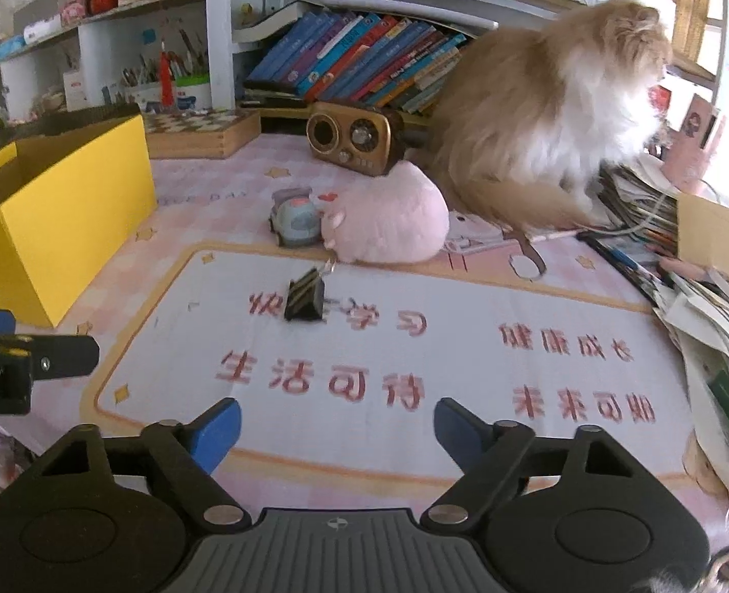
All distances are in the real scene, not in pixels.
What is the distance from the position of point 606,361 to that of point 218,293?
324 mm

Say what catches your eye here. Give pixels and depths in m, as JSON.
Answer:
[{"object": "fluffy orange-and-white cat", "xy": [554, 111], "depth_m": 0.383}, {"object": "pink plush toy", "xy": [390, 224], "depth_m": 0.298}, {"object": "white desk mat", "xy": [401, 362], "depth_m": 0.254}, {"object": "brown retro radio", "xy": [355, 137], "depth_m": 0.462}, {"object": "small grey toy car", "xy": [293, 221], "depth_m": 0.328}, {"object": "open yellow cardboard box", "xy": [43, 229], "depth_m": 0.214}]

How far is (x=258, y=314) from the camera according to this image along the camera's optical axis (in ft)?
0.907

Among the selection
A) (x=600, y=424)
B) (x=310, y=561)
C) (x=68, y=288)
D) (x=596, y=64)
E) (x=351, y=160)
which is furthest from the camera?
(x=351, y=160)

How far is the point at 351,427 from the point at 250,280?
157mm

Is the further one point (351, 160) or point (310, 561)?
point (351, 160)

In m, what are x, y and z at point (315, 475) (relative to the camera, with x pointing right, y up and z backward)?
(-0.025, -0.095, -0.188)

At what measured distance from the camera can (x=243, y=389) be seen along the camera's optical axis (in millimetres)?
225

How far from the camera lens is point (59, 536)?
0.036 metres

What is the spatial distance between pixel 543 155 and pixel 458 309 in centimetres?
26.2

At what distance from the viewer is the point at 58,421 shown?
0.181m

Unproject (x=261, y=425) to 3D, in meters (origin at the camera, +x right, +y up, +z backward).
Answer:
(-0.059, -0.074, -0.207)

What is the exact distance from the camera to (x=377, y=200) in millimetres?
303

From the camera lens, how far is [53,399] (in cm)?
19.3

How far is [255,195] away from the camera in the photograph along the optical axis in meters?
0.429

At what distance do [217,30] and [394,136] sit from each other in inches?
15.44

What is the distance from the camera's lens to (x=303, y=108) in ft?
2.078

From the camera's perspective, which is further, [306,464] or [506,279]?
[506,279]
